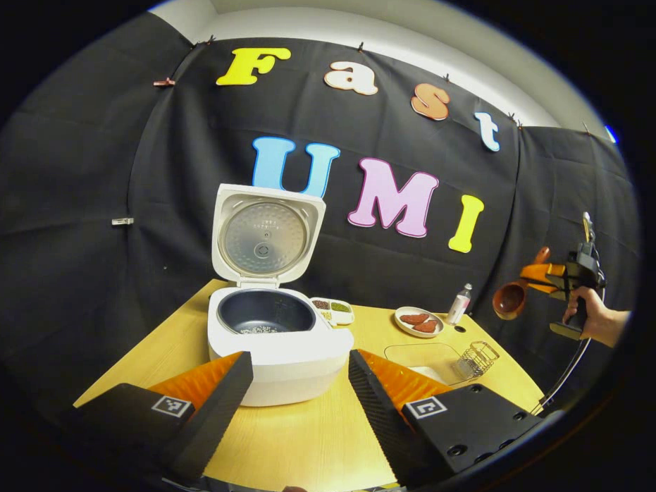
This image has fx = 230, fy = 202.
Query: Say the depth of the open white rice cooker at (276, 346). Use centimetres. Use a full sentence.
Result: From the lens, the open white rice cooker at (276, 346) is about 28.2 cm away.
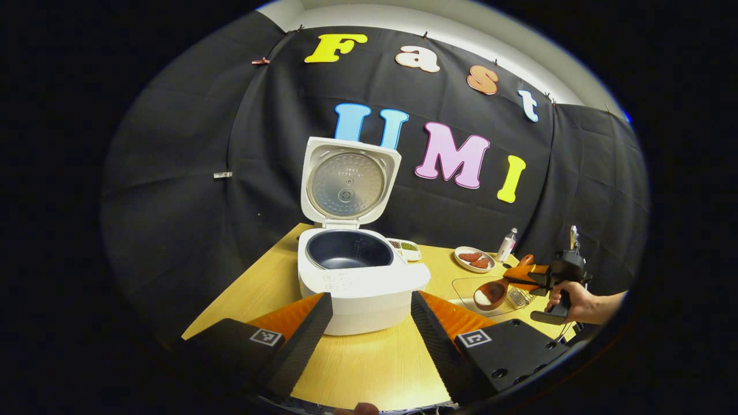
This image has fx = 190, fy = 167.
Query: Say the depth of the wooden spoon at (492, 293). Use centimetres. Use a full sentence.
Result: From the lens, the wooden spoon at (492, 293) is about 33.4 cm away.
